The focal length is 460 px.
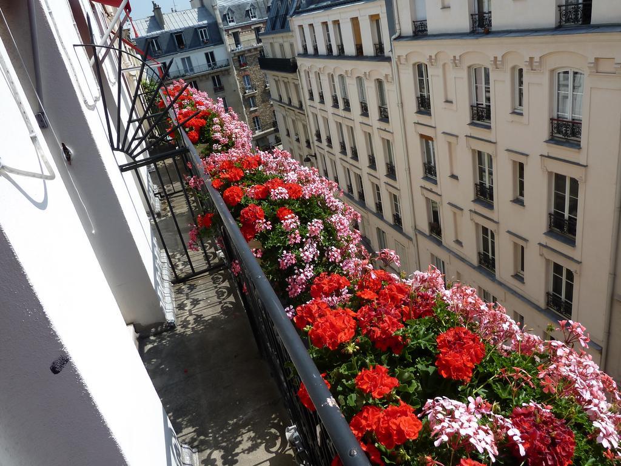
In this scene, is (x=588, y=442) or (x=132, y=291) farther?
(x=132, y=291)

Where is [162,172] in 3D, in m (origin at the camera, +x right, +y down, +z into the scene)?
(-3.53, -1.46, 10.98)

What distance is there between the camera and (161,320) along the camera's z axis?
455cm

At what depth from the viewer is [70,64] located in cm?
401

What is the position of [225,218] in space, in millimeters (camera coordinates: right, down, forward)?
(-532, -93, 2887)

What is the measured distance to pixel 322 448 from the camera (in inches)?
80.6

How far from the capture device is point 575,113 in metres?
9.66

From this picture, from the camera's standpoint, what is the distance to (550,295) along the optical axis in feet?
39.5

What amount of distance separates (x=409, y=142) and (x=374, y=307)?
14.6 meters

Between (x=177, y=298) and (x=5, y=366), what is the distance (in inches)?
136

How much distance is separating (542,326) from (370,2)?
11.8 m

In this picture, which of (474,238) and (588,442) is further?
(474,238)

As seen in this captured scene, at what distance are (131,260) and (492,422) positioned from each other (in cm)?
359

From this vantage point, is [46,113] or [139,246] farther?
[139,246]

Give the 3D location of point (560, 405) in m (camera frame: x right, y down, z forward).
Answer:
(1.22, 0.84, 2.24)

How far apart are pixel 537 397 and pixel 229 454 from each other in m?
1.93

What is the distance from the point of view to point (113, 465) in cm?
192

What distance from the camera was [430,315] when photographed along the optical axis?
2770 millimetres

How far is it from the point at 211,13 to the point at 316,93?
24222mm

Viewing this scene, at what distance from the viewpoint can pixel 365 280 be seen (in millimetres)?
3229

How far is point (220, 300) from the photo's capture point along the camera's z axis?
4.77 m

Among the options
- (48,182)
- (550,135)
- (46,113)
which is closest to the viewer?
(48,182)

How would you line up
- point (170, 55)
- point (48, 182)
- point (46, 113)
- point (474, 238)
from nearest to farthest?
point (48, 182) → point (46, 113) → point (474, 238) → point (170, 55)
